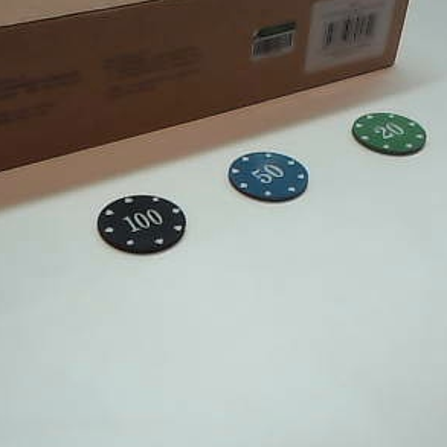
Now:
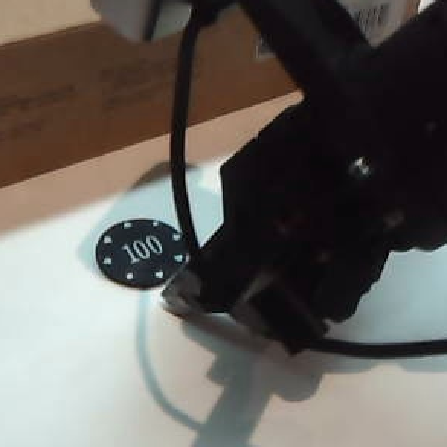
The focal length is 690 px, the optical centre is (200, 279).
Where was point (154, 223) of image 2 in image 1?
[155, 199]
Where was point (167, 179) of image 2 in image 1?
[166, 163]
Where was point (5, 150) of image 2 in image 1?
[12, 131]
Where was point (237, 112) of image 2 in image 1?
[236, 110]
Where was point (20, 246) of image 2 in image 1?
[25, 218]
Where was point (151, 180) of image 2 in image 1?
[152, 164]
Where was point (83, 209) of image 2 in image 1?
[86, 187]
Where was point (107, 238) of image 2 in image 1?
[109, 211]
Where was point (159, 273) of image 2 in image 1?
[159, 241]
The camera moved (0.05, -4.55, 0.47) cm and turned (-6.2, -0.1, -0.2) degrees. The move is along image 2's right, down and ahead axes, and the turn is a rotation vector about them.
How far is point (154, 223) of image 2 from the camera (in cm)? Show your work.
Match in image 1: (155, 199)
Lens distortion: small
With the camera's turn undone = (155, 199) rotated by (6.2, 0.1, 0.2) degrees = (156, 122)
Disparity in y = 122 - 223 = -101 px
Pixels from centre = 122 - 279 = -157 px
Depth = (focal length × move down - pixels from centre × move ahead) / disparity = (690 × (-4.55) - (-157) × 0.47) / (-101) = (-3139.5 - (-73.79)) / (-101) = -3065.71 / (-101) = 30.4 cm
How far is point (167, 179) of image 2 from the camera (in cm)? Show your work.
Match in image 1: (166, 163)
Lens distortion: small
With the camera's turn undone = (166, 163) rotated by (6.2, 0.1, 0.2) degrees = (167, 84)
Disparity in y = 84 - 179 = -95 px
Pixels from centre = 84 - 279 = -195 px
Depth = (focal length × move down - pixels from centre × move ahead) / disparity = (690 × (-4.55) - (-195) × 0.47) / (-95) = (-3139.5 - (-91.65)) / (-95) = -3047.85 / (-95) = 32.1 cm
